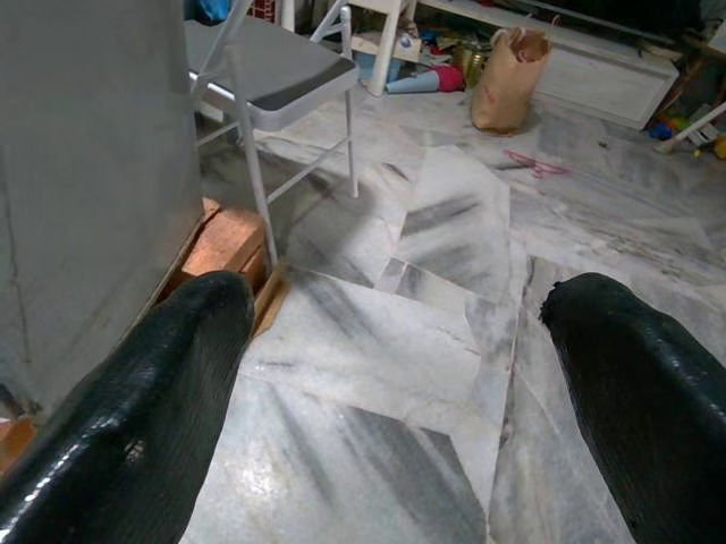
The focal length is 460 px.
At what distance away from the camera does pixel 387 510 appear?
78.3 centimetres

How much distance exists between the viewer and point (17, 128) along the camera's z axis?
40.8 centimetres

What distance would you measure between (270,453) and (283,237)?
54.7 centimetres

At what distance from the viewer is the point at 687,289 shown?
1.348 meters

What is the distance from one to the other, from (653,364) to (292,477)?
816mm

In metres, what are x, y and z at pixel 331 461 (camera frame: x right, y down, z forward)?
(-0.056, 0.347, 0.818)

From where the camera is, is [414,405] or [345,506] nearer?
[345,506]

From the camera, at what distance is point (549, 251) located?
135.0cm

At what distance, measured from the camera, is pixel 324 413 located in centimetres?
87.5

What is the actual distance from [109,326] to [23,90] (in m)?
0.322

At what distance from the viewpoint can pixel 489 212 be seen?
56.04 inches

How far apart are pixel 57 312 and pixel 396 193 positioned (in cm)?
103.2

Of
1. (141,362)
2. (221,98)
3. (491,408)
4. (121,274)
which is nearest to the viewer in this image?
(141,362)

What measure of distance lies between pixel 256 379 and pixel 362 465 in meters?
0.257

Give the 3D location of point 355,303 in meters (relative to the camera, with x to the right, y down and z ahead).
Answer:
(-0.018, 0.084, 1.070)

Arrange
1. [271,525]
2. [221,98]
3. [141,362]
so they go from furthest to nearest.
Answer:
[221,98] → [271,525] → [141,362]

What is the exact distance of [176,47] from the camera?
634mm

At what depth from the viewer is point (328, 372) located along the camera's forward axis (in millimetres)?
934

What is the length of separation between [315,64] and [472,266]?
2.095 feet

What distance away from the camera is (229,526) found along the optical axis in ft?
2.365

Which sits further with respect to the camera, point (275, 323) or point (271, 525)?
point (275, 323)

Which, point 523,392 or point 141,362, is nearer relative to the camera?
point 141,362

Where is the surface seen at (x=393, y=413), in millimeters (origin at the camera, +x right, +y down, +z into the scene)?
(58, 286, 900)
